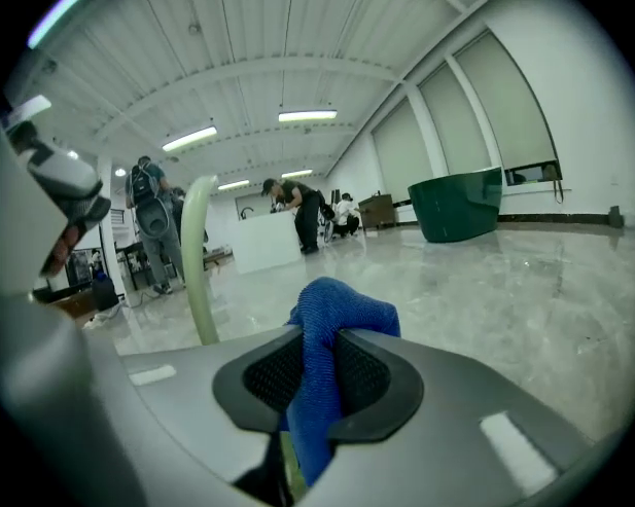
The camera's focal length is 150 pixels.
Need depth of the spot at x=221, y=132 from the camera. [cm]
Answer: 255.2 cm
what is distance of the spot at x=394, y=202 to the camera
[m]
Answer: 3.437 m
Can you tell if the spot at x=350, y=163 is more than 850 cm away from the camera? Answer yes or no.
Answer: no
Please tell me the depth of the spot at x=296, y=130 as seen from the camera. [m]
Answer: 3.141 m
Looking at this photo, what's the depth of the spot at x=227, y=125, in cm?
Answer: 244.1 cm
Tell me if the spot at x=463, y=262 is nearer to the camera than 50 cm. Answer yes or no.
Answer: no
